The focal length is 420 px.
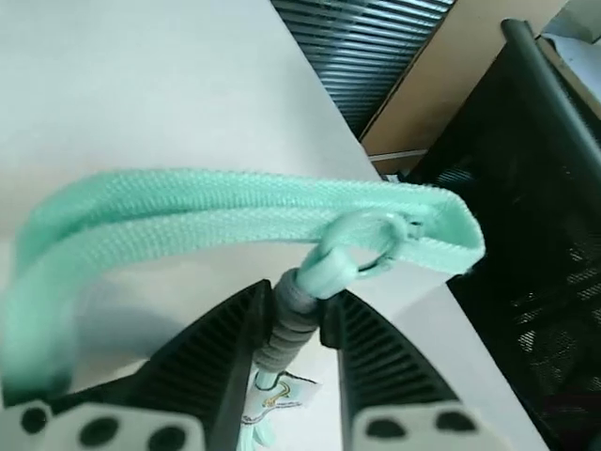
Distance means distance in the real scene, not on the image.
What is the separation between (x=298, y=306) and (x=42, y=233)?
2.62 inches

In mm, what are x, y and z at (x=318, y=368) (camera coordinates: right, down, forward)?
(6, 107, 317)

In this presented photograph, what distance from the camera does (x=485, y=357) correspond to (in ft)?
1.350

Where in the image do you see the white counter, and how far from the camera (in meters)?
(142, 85), 0.365 meters

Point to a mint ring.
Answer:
(352, 248)

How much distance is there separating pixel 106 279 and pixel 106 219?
0.197 metres

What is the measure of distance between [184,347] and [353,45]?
1034 mm

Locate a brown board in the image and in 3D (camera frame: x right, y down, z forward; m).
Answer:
[441, 85], at (0.384, -0.412, 1.242)

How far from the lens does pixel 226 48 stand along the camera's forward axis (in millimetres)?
447

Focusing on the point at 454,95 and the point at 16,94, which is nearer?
the point at 16,94

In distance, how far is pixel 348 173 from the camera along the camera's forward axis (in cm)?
44.5

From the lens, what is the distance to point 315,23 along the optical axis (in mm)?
889

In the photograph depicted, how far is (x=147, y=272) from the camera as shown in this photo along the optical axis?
0.950 feet

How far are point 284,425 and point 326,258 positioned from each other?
0.213 metres

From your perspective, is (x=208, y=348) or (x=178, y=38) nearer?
(x=208, y=348)

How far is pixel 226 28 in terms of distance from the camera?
0.464 meters

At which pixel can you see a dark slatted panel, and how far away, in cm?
(376, 38), 103.6 cm

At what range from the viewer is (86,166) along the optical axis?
30.3cm

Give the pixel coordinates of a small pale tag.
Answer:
(268, 399)

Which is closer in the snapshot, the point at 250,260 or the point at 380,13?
the point at 250,260

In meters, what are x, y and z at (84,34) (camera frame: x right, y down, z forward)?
(-0.192, -0.163, 0.362)

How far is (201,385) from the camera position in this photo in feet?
0.281

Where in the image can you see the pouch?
(217, 211)
